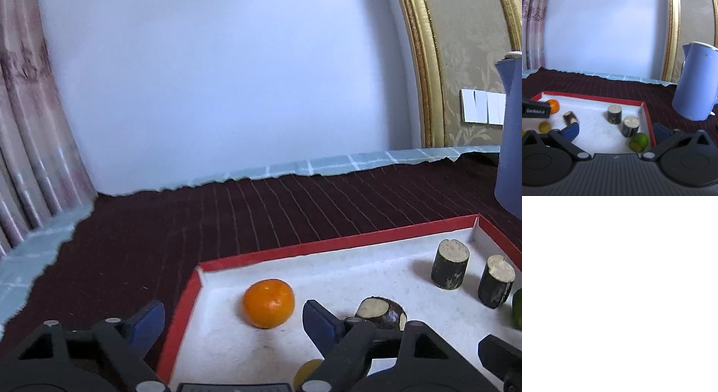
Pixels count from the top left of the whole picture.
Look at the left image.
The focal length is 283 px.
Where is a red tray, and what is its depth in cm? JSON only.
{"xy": [335, 244], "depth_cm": 25.8}
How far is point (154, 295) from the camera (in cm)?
30.5
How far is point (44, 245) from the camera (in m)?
0.545
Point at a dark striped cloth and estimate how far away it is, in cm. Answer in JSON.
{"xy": [237, 220], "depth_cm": 41.4}
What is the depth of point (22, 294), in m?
0.377
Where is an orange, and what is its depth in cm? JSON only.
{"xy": [269, 302], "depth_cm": 21.8}
